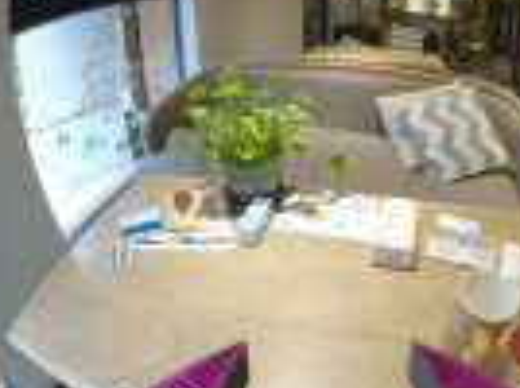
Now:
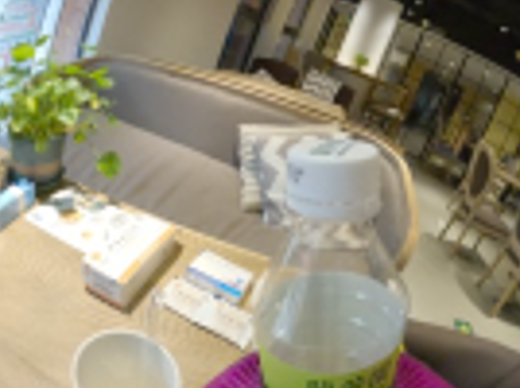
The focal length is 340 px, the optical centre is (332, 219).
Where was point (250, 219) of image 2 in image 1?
[416, 179]
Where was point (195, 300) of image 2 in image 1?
[450, 249]
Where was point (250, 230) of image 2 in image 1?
[421, 188]
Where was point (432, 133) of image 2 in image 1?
[517, 59]
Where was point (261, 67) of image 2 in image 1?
[345, 34]
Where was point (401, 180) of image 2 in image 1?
out of view
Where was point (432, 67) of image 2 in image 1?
out of view
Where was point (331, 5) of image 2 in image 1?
out of view
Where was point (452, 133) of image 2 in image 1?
out of view
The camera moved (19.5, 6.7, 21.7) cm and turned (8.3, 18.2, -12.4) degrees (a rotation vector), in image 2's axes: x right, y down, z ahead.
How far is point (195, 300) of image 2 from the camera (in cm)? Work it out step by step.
Same point in image 1: (450, 249)
Lens distortion: too large to triangulate
Estimated depth: about 45.1 cm
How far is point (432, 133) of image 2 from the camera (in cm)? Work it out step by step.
Same point in image 1: (517, 59)
Lens distortion: too large to triangulate
Estimated depth: about 594.6 cm
